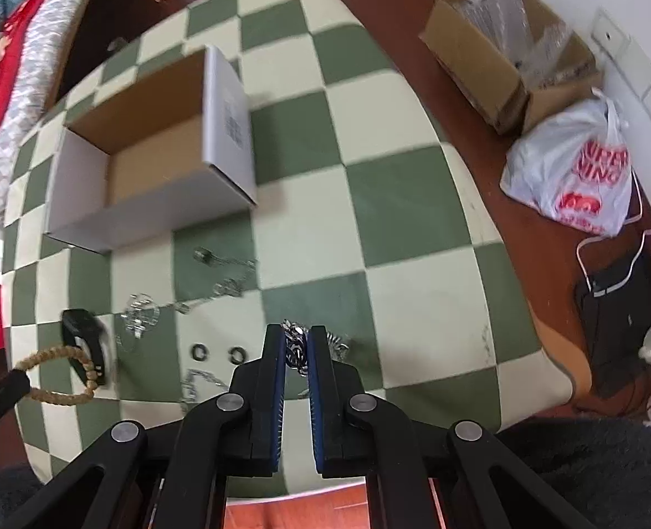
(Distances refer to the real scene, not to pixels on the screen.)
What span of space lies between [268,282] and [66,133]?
25.8cm

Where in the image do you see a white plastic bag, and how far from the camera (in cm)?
(574, 170), 47.6 cm

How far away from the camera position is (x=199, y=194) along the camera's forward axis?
224 millimetres

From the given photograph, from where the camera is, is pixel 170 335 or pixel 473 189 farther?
pixel 170 335

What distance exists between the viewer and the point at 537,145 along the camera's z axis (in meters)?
0.543

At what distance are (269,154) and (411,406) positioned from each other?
22.0 centimetres

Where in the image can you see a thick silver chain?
(294, 344)

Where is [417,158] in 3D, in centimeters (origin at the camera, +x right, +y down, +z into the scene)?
(7.0, -7.8, 24.0)

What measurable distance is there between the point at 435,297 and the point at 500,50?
74.0cm

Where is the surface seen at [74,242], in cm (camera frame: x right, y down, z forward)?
(-22.6, -1.8, 24.9)

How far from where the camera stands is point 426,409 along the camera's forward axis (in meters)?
0.205

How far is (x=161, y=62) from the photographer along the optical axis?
13.12 inches

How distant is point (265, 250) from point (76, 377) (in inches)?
9.72

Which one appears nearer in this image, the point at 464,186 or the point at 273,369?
the point at 273,369

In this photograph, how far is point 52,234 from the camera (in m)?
0.223

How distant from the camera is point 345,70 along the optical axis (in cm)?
27.0

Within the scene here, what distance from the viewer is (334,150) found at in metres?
0.256

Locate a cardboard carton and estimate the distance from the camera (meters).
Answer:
[491,55], 0.515 meters

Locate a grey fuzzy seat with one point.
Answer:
(601, 469)

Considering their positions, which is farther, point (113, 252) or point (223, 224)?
point (113, 252)

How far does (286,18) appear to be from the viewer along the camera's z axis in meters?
0.301
